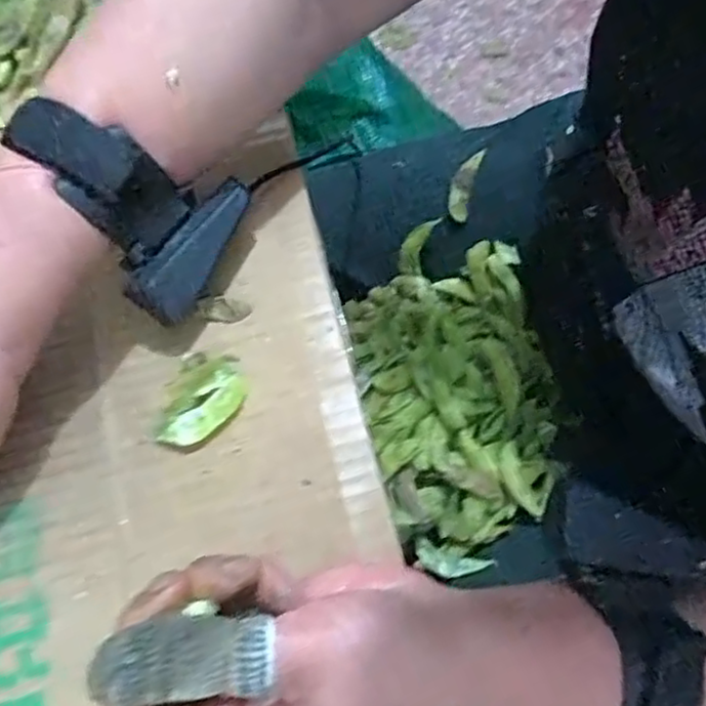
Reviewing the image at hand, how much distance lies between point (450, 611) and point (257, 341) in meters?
0.151

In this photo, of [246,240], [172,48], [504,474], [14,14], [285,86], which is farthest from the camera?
[504,474]

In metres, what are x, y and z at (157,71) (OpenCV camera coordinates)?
(-0.076, -0.109, 0.274)

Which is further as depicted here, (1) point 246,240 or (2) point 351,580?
(1) point 246,240

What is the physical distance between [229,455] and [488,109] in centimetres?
105.0

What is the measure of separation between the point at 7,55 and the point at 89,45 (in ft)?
0.490

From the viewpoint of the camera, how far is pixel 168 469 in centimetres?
32.4

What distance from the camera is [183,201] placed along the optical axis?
0.313 meters

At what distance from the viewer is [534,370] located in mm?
521

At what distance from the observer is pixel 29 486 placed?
329mm

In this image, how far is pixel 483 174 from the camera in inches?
21.84

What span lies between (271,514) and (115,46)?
7.94 inches

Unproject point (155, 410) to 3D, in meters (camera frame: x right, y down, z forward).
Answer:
(-0.092, 0.027, 0.334)

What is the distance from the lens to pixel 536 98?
1.215m

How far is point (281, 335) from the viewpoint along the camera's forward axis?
0.340m

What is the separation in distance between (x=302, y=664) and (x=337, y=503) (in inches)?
3.84

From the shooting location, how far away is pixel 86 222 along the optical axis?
11.04 inches

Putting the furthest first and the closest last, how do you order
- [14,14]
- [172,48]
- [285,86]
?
[14,14], [285,86], [172,48]

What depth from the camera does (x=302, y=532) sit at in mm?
312

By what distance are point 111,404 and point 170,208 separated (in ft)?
0.317

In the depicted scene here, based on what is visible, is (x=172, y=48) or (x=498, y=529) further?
(x=498, y=529)

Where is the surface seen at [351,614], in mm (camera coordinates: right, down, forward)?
(0, 86, 237)

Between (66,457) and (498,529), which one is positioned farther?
(498,529)
